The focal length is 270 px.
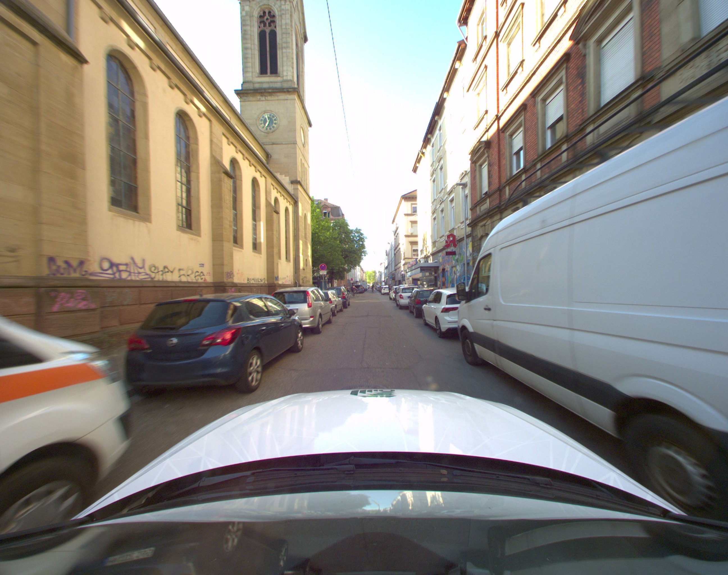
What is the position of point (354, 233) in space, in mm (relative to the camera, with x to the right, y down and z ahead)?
(-2216, -7967, 41992)

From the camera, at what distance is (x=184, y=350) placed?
3664mm

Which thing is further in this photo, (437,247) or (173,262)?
(437,247)

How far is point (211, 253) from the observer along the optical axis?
11.4 metres

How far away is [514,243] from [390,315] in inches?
411

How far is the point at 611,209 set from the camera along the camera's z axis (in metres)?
2.12

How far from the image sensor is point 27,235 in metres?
4.97

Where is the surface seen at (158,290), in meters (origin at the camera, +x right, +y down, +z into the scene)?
(-6.41, 0.13, 8.30)

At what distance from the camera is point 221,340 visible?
374 centimetres

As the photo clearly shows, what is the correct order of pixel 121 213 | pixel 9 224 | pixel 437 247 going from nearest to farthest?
pixel 9 224 < pixel 121 213 < pixel 437 247

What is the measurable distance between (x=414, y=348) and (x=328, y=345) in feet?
7.11

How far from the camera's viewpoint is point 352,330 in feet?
30.6

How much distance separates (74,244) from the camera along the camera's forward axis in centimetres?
566

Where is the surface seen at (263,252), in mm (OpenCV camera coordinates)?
(-6566, -2038, 16983)

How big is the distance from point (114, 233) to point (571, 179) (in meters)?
9.69

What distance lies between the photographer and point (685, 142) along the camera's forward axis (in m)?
1.65

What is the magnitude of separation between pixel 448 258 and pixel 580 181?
1825 cm

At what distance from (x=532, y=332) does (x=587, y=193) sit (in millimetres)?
1506

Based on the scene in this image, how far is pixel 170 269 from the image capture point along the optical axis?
9.01 m

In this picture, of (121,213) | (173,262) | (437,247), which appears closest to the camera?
(121,213)

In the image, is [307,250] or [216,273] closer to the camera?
[216,273]

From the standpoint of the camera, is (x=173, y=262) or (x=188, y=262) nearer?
(x=173, y=262)

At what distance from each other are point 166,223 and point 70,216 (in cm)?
337
